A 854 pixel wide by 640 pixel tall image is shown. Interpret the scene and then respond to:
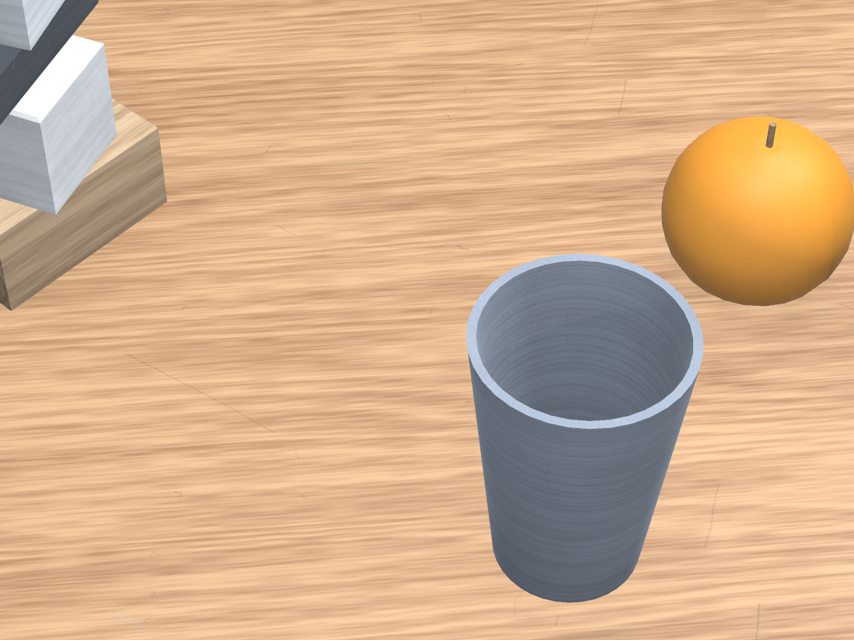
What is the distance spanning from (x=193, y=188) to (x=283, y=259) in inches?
2.11

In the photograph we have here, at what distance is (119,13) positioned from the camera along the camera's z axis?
882 millimetres

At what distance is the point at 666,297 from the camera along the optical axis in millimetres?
633

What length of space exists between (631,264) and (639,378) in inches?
1.64

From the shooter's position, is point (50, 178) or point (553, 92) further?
point (553, 92)

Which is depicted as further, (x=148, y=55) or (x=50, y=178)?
(x=148, y=55)

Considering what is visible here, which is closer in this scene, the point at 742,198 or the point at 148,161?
the point at 742,198

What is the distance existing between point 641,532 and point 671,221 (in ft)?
0.438

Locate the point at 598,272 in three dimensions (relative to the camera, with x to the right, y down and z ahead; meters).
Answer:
(0.053, -0.015, 0.642)

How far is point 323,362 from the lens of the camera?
29.39 inches

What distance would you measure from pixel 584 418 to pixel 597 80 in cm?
21.5

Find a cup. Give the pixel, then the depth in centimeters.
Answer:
(586, 370), 67.0 centimeters

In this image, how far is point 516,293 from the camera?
640 mm

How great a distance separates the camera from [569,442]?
60.1 cm

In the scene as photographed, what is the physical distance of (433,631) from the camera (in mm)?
667

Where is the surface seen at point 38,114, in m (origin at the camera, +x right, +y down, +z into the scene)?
(-0.133, -0.070, 0.707)

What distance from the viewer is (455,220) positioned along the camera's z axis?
31.37 inches

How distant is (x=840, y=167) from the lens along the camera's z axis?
0.738 m
